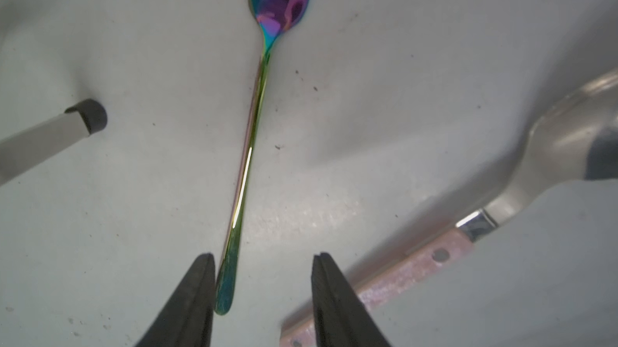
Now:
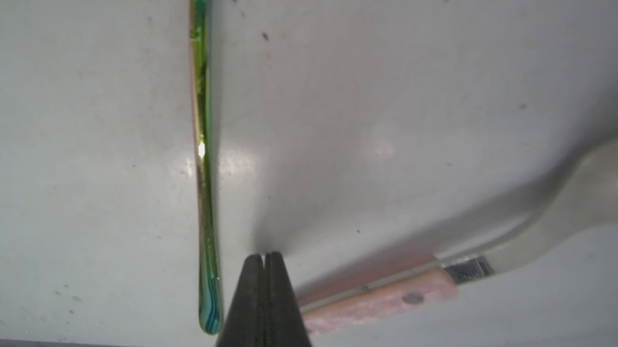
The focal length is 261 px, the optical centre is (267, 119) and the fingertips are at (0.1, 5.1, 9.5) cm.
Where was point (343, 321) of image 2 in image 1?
[389, 289]
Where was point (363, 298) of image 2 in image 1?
[403, 263]
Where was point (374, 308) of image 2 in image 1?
[412, 271]
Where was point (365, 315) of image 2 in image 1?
[406, 280]
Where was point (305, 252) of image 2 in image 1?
[348, 242]
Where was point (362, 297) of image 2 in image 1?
[402, 262]
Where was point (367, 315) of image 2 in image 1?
[407, 280]
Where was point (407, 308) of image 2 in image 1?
[437, 266]
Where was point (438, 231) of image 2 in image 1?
[445, 201]
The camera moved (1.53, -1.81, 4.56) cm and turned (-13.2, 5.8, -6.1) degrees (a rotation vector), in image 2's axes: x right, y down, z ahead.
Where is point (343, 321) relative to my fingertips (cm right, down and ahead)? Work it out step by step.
In image 1: (389, 289)
Lens distortion: small
With the camera's turn undone = (389, 289) rotated by (13.2, -5.8, 6.1) degrees = (334, 218)
Disparity in y = 218 - 321 = -103 px
Pixels from centre = 218 - 119 = 99 px
Depth = (focal length × move down - pixels from centre × move ahead) / disparity = (261 × (-1.81) - 99 × 4.56) / (-103) = (-472.41 - 451.44) / (-103) = -923.85 / (-103) = 9.0 cm
Right of the camera ≈ 2.6 cm
Down from the camera ≈ 6.5 cm
Offset = (right, down, depth) - fingertips = (2.6, 6.5, 9.0) - (0.1, 5.1, 9.5) = (2.5, 1.4, -0.5) cm
Between the fingers? maybe
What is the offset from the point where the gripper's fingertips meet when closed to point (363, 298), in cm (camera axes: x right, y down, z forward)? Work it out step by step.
In image 1: (403, 263)
Lens distortion: small
With the camera's turn undone = (403, 263) rotated by (13.2, -5.8, 6.1) degrees = (349, 198)
Disparity in y = 198 - 298 = -100 px
Pixels from centre = 198 - 119 = 79 px
Depth = (focal length × move down - pixels from centre × move ahead) / disparity = (261 × (-1.81) - 79 × 4.56) / (-100) = (-472.41 - 360.24) / (-100) = -832.65 / (-100) = 8.3 cm
Right of the camera ≈ 3.1 cm
Down from the camera ≈ 5.3 cm
Offset = (right, down, depth) - fingertips = (3.1, 5.3, 8.3) - (0.1, 5.1, 9.5) = (3.0, 0.2, -1.2) cm
Between the fingers? maybe
